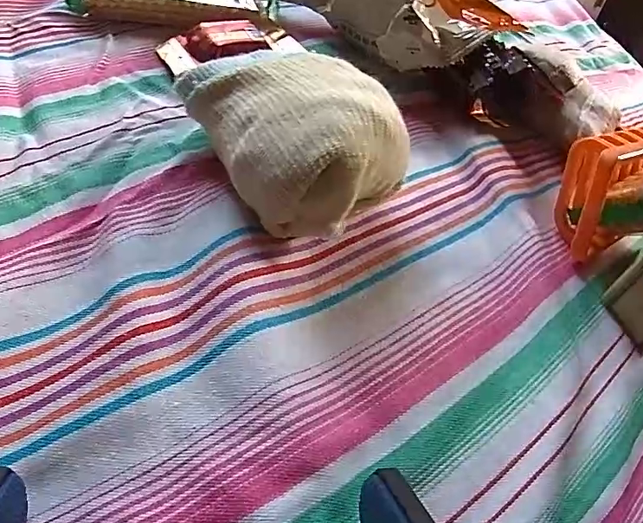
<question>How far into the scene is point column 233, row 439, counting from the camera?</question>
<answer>Depth: 12.3 cm.</answer>
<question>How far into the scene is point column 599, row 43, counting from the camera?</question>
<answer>Depth: 43.9 cm.</answer>
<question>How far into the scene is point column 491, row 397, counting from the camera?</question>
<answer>Depth: 15.4 cm.</answer>
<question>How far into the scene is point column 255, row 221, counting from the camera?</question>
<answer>Depth: 16.9 cm.</answer>
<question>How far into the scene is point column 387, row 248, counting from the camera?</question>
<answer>Depth: 18.0 cm.</answer>
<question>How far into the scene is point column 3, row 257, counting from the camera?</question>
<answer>Depth: 13.7 cm.</answer>
